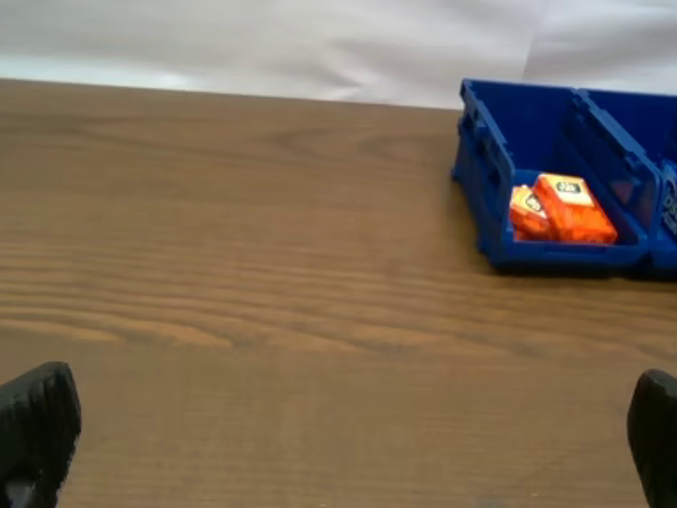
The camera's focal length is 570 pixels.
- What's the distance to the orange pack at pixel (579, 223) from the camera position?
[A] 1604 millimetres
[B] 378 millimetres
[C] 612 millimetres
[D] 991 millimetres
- [B]
